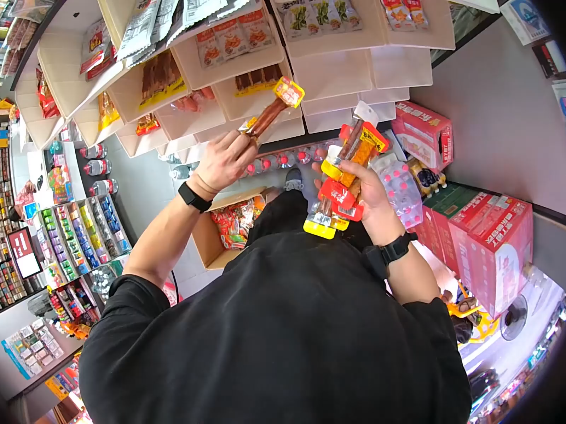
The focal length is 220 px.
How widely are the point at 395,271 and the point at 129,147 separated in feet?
3.017

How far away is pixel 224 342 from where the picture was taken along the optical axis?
19.2 cm

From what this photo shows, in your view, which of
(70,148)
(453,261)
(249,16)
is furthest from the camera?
(70,148)

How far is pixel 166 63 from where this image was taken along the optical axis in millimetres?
416

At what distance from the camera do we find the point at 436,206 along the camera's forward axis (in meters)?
0.904

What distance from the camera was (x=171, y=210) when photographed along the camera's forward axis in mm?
365

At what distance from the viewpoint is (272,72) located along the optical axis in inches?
22.72

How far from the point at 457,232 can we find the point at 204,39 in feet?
3.784

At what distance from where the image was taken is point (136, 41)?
166 mm

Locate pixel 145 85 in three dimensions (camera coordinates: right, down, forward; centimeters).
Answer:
(-37.7, -34.7, 43.7)

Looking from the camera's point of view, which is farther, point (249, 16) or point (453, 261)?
point (453, 261)

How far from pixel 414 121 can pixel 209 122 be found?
0.874 metres

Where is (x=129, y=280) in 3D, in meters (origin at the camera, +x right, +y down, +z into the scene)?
(-0.244, 0.119, 0.275)

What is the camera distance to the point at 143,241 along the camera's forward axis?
33.4cm

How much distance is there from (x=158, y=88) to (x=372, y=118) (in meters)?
0.526

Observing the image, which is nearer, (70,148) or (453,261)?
(453,261)

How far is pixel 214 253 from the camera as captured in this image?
142.4 cm

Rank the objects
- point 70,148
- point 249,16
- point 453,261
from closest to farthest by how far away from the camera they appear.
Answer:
point 249,16 < point 453,261 < point 70,148

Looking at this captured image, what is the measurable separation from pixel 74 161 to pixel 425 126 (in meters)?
2.404

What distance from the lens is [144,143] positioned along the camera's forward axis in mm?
659

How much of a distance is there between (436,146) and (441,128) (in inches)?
3.40

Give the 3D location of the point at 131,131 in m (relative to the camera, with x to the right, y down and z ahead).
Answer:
(-0.565, -0.296, 0.628)
